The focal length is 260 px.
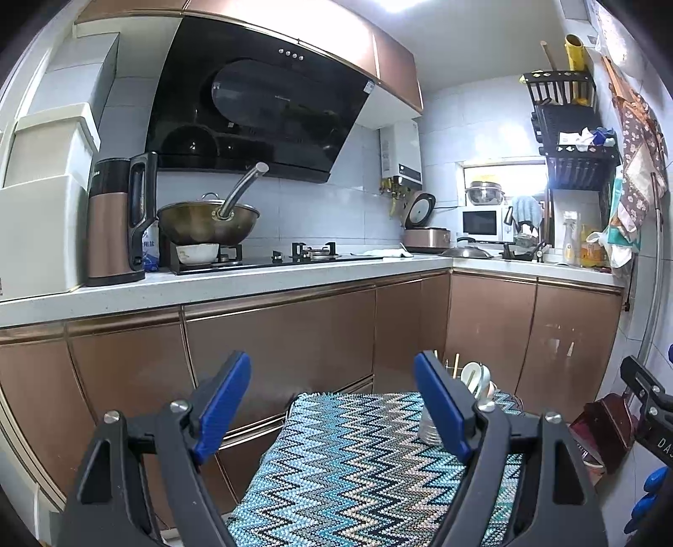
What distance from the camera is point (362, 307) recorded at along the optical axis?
0.774 meters

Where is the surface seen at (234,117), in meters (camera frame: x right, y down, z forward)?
(-0.322, -0.544, 0.677)

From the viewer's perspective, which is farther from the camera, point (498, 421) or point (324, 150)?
point (324, 150)

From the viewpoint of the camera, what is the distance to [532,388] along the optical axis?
87.8 cm

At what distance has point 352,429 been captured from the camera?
50.8cm

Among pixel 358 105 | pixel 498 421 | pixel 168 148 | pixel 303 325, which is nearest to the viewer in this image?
pixel 498 421

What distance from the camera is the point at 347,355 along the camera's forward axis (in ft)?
2.489

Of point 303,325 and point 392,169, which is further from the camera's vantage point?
point 392,169

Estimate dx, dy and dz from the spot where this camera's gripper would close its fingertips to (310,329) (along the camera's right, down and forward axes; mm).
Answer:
(-58, 84, 523)

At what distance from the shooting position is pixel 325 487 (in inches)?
13.67

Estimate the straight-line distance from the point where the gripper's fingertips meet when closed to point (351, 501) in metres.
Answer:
0.371

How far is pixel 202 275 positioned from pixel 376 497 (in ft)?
1.744

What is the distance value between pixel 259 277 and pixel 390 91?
115.9cm

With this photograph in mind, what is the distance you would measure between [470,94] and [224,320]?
213.8 centimetres

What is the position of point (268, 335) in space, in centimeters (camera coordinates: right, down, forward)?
(-14.8, 12.0, 57.1)

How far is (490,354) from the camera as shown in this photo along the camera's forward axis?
1058mm

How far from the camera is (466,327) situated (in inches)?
45.42

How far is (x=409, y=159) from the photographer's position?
1585 mm

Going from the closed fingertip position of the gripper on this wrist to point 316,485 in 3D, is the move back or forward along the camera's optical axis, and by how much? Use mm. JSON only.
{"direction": "forward", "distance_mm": 220}

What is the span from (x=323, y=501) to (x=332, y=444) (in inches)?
5.97

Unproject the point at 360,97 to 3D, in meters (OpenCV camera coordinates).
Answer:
(0.128, -0.854, 0.963)

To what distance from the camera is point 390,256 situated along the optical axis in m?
1.056

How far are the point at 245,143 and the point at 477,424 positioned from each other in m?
1.084

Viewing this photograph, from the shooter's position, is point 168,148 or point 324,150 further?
point 324,150

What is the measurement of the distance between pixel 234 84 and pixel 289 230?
2.412 feet

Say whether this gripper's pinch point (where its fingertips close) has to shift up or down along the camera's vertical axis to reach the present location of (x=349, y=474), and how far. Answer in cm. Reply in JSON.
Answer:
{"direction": "down", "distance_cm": 31.3}

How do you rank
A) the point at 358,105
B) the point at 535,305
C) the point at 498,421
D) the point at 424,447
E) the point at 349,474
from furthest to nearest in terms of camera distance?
the point at 358,105, the point at 535,305, the point at 424,447, the point at 349,474, the point at 498,421
